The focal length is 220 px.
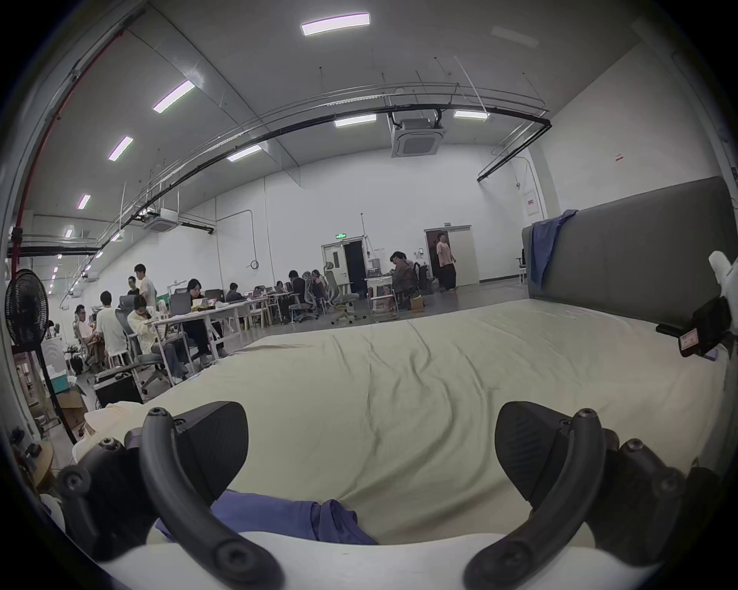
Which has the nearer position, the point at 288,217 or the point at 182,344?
the point at 182,344

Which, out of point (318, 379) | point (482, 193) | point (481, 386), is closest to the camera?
point (481, 386)

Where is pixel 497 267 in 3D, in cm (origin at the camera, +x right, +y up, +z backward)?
(456.6, 99.0, -692.1)

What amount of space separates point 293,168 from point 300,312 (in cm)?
498.7

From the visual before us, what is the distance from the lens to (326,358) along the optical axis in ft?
2.858

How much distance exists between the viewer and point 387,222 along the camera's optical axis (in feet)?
22.994

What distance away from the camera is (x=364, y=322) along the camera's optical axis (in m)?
3.870

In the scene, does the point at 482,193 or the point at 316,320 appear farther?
the point at 482,193

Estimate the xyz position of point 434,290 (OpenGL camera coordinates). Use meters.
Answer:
(1.948, 0.139, -6.328)

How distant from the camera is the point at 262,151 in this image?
5.381 meters

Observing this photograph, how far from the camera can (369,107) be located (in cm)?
416.9

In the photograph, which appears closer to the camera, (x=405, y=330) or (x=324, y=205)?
(x=405, y=330)

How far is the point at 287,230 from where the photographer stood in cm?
719.2

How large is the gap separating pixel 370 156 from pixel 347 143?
40.54 inches

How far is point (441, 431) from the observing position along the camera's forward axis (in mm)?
357

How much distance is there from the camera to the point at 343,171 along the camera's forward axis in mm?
6896

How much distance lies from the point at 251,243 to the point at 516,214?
996.7 centimetres

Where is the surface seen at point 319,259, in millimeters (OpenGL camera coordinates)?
(-1705, 1231, -7248)

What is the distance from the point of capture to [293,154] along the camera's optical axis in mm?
6148

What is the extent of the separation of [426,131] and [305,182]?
5.198 m

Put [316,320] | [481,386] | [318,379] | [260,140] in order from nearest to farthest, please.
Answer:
[481,386], [318,379], [260,140], [316,320]

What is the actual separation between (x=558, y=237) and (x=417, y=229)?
251.41 inches

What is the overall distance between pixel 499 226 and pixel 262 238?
863.1 cm
